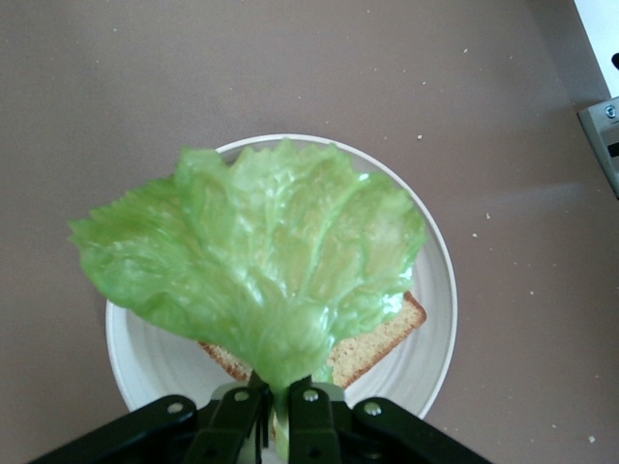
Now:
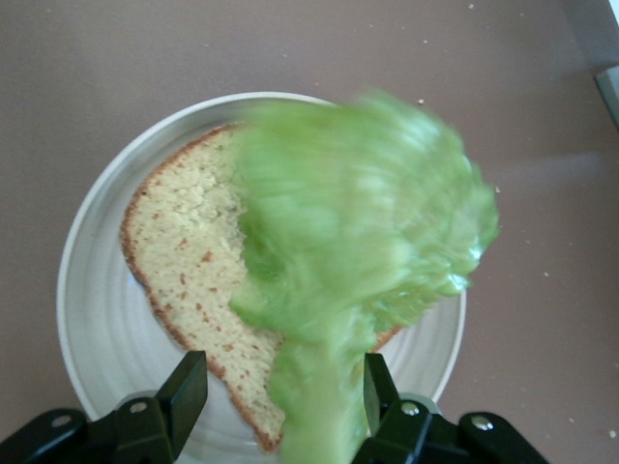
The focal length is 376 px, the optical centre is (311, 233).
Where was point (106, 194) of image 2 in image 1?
hidden
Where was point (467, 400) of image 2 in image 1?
[458, 406]
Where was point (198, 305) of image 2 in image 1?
hidden
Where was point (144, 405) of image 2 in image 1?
on the gripper
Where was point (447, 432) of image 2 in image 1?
on the gripper
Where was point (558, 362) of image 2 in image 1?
[542, 373]
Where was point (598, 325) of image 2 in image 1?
[579, 339]
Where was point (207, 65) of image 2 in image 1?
[231, 106]
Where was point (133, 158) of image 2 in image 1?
hidden
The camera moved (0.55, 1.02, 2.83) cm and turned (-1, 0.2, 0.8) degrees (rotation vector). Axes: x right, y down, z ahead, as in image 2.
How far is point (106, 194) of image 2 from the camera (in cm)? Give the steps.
In image 1: hidden, so can't triangulate
Depth: about 17.3 cm
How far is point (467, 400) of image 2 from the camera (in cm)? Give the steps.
In image 1: (458, 406)
Lens distortion: small
With the camera's turn undone = (458, 406) rotated by (1, -0.2, -0.8) degrees = (458, 396)
Shift in x = 458 - 467 = -9 px, too small to triangulate
Depth: about 23.4 cm
